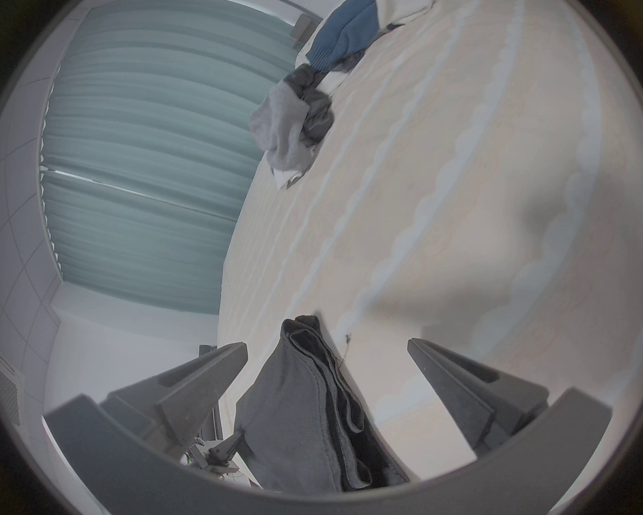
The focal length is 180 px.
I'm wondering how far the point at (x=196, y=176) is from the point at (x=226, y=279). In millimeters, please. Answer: About 914 millimetres.
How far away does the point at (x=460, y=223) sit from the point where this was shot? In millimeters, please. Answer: About 87 millimetres.
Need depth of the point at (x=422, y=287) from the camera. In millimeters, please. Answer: About 101 millimetres.
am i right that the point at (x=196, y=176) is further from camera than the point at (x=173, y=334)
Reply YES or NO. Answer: NO.
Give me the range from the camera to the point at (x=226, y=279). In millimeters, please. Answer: About 1029 millimetres.
